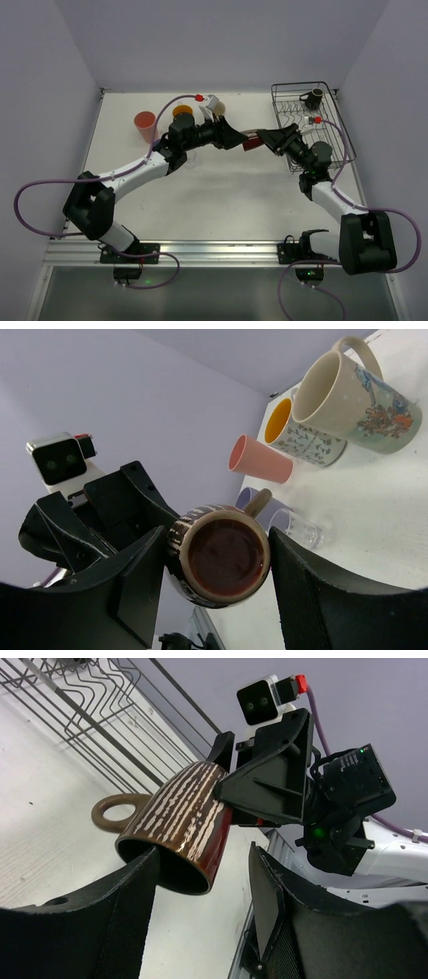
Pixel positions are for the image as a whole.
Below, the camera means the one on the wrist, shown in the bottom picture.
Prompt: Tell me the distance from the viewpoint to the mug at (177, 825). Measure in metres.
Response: It's roughly 0.142 m from the lens.

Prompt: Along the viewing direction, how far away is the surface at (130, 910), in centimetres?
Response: Maybe 10.0 cm.

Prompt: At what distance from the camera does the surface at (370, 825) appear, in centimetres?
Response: It's roughly 33.4 cm from the lens.

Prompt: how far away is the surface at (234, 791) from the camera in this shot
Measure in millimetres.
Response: The depth is 176 mm.

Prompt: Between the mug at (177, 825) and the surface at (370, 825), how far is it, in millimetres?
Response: It comes to 292 mm.

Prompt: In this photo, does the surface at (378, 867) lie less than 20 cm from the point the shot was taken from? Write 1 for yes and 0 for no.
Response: 0

